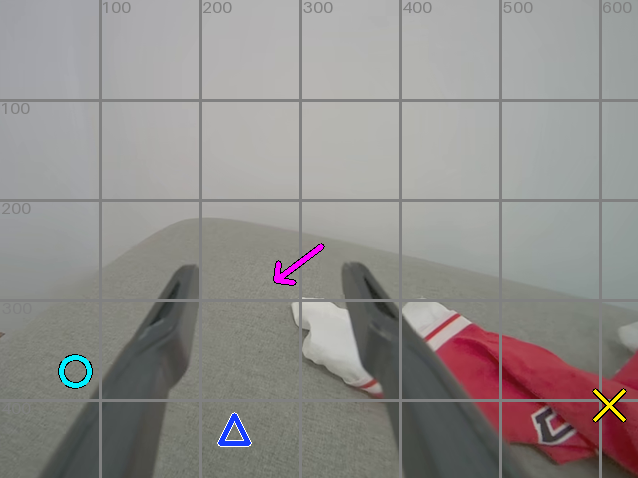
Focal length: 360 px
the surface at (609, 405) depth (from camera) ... 9 inches
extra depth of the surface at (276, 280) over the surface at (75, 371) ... 6 inches
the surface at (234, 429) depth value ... 9 inches
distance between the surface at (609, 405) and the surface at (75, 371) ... 15 inches
